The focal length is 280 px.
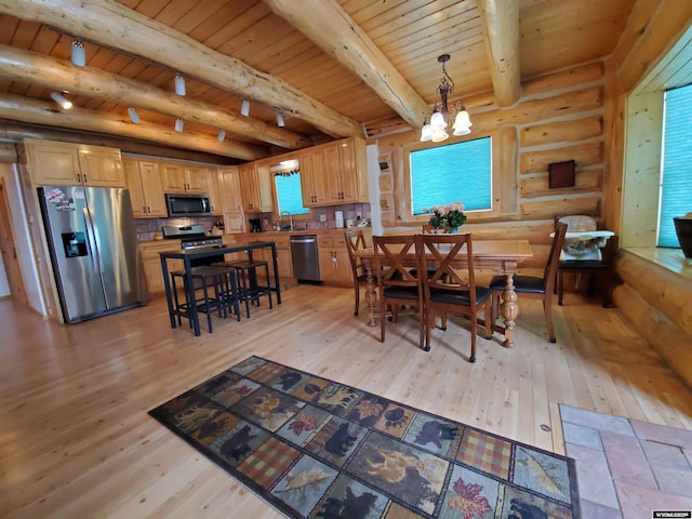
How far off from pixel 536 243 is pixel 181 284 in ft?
18.9

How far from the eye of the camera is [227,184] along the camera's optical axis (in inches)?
230

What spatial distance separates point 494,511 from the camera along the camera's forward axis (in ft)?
3.52

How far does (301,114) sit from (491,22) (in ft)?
7.42

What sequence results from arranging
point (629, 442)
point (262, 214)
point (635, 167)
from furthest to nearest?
point (262, 214) → point (635, 167) → point (629, 442)

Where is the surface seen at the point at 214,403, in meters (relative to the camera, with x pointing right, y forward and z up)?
(-0.86, 1.83, -0.94)

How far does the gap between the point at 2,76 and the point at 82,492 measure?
3258mm

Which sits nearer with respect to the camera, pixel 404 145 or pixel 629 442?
pixel 629 442

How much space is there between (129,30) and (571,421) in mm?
3748

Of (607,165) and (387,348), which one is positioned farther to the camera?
(607,165)

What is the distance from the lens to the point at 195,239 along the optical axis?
207 inches

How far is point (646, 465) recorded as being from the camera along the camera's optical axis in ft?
4.00

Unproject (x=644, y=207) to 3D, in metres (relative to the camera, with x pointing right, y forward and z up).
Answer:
(2.93, 2.74, 0.51)

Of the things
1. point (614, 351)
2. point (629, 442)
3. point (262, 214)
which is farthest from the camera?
point (262, 214)

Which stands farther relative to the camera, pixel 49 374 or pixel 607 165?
pixel 607 165

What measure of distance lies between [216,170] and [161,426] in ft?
17.0

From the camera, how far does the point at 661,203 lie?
2.71 m

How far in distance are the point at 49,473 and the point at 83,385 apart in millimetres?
930

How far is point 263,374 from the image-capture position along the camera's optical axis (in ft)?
7.04

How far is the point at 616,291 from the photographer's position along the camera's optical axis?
2936 mm

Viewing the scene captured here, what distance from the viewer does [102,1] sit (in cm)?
187

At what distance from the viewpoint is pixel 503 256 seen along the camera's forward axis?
216 cm

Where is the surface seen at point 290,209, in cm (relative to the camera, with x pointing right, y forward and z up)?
(-115, 581, 104)
